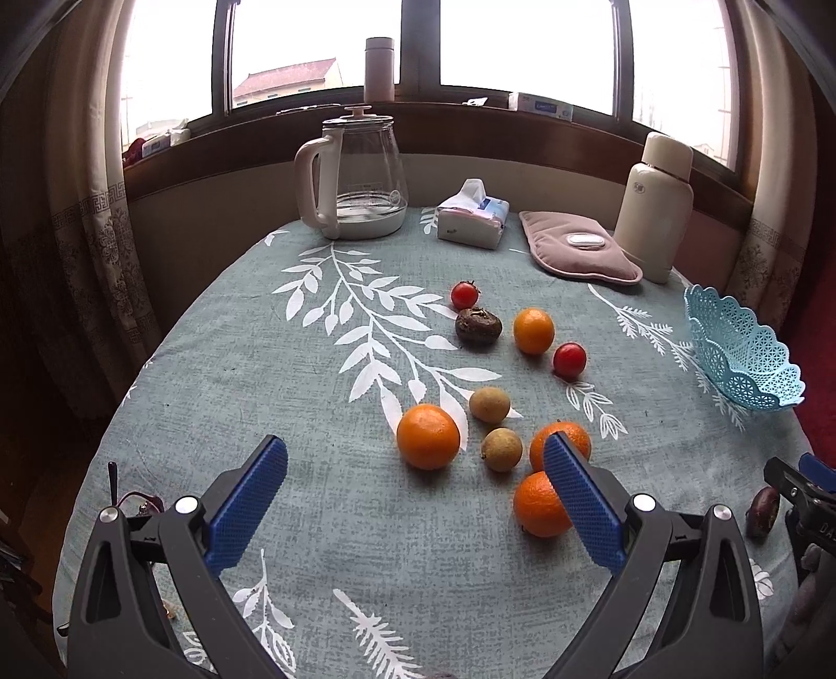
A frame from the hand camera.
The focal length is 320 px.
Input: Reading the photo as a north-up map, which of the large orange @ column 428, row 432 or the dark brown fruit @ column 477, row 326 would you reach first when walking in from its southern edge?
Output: The large orange.
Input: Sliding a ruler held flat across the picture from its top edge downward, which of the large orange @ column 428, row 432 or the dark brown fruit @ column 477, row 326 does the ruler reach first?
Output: The dark brown fruit.
